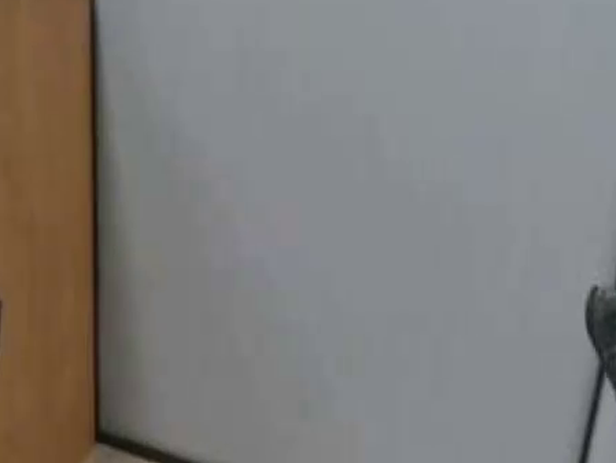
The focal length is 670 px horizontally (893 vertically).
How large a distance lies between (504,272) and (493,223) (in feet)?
0.13

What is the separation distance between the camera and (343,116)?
0.71 meters

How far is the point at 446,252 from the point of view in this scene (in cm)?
70.8

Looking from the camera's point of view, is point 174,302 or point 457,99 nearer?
point 457,99

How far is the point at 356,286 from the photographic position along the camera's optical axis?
0.74 metres

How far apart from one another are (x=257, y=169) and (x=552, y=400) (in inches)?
14.23

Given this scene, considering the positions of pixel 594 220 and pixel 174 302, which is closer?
pixel 594 220

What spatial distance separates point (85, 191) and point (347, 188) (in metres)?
0.31

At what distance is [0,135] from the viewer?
2.067 ft

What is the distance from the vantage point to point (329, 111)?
0.71 meters

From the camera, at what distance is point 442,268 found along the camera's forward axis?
2.338 ft

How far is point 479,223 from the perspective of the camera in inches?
27.35

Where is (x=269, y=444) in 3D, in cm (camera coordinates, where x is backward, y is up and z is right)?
(-80.9, -19.7, -4.9)

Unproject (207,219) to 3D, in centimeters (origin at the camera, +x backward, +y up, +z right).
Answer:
(-76.9, 1.0, -11.9)

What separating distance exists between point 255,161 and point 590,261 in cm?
34.7

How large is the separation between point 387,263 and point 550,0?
0.24m

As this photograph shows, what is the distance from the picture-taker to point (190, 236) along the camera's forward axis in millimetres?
780

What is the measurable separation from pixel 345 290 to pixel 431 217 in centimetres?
11.1

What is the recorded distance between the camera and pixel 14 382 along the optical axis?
683mm

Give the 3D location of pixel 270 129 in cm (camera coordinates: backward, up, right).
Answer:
(-72.8, 8.2, -4.3)
